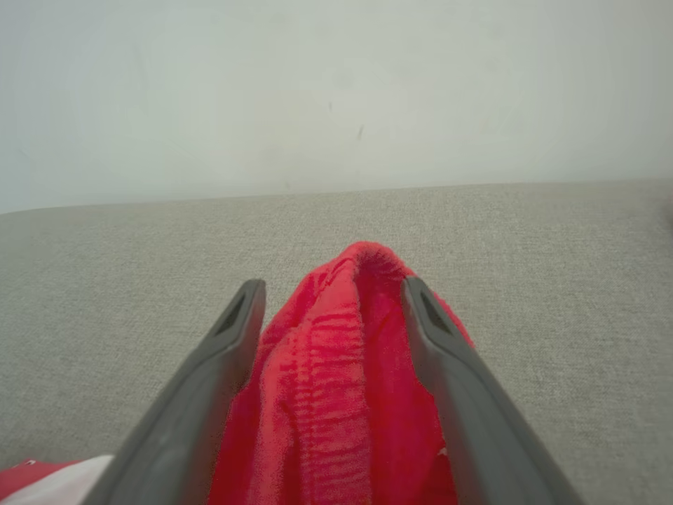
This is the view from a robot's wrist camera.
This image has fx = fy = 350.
Would you say point (209, 102) lies more than 0.3 meters from where the camera is? Answer: yes
Would you say point (540, 230) lies more than 0.1 meters from where the camera is? Answer: yes
Would you say point (237, 53) lies more than 0.28 meters from where the camera is? Answer: yes
Would you say point (87, 158) lies more than 0.4 meters from where the camera is? Answer: yes
Would you say point (454, 120) lies more than 1 meter from where the camera is? Answer: no
Would you say point (386, 217) lies more than 0.1 meters from where the camera is? Answer: yes
